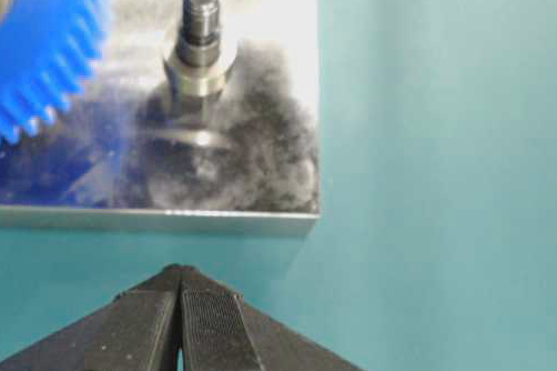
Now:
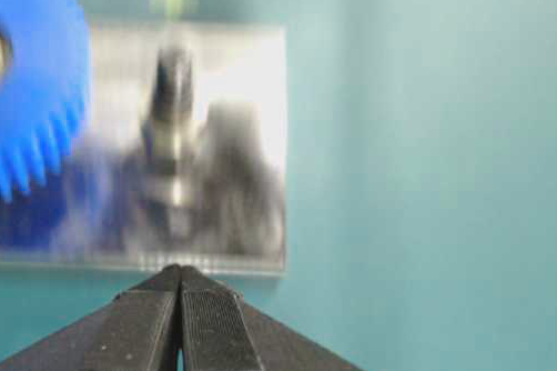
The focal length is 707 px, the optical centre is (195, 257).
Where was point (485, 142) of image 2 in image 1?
[529, 76]
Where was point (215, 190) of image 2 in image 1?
[244, 135]
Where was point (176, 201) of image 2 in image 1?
[204, 145]
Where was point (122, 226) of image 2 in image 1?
[146, 174]
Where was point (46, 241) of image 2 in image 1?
[64, 191]
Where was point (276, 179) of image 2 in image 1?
[309, 124]
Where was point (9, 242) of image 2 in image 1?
[30, 189]
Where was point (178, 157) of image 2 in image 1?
[204, 93]
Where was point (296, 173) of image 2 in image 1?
[328, 111]
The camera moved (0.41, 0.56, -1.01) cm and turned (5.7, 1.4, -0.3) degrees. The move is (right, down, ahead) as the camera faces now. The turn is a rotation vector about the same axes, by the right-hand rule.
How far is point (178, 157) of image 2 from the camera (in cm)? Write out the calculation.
Same point in image 1: (204, 93)
Lens distortion: small
Without the rotation = (204, 93) rotated by (-5.7, -1.4, 0.3) degrees = (187, 166)
Shift in x = 187 − 178 = 9 px, too small to triangulate
Depth ≈ 26.1 cm
